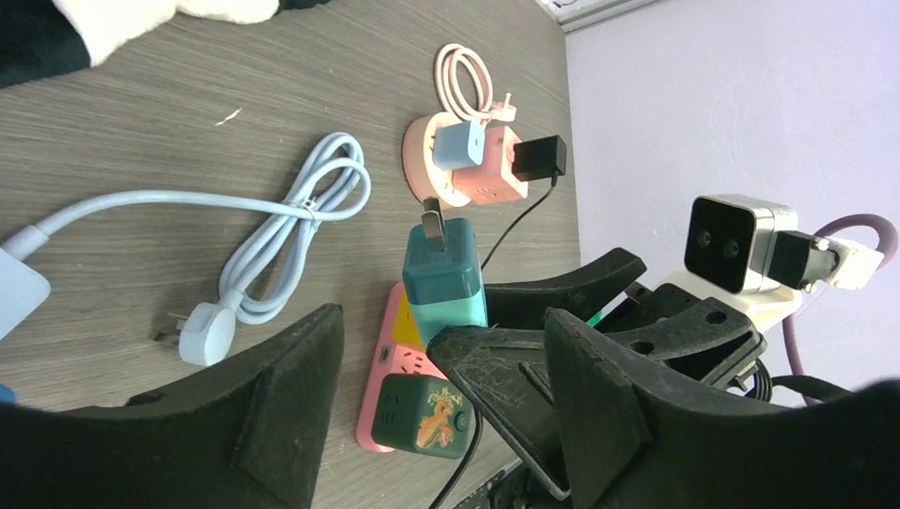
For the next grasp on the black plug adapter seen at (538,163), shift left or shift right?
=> I'm going with right.
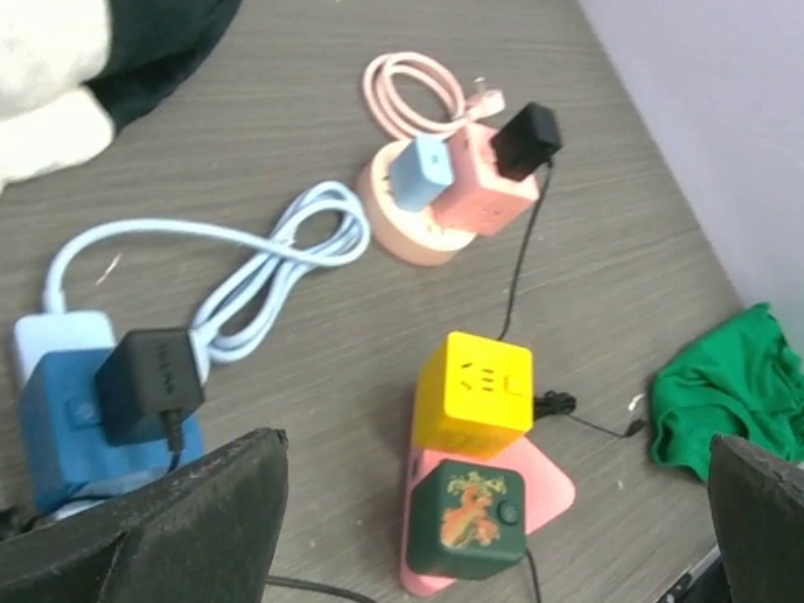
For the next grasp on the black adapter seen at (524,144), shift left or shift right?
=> I'm going with right.
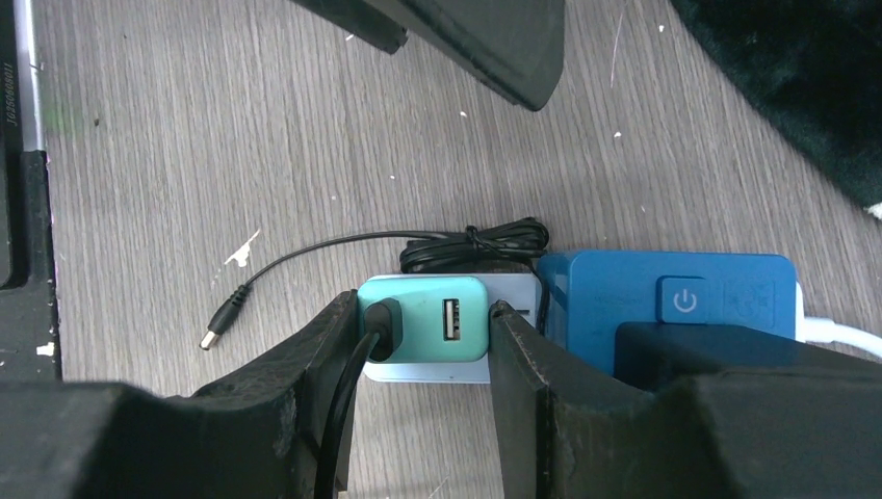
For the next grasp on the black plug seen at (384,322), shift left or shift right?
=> I'm going with left.
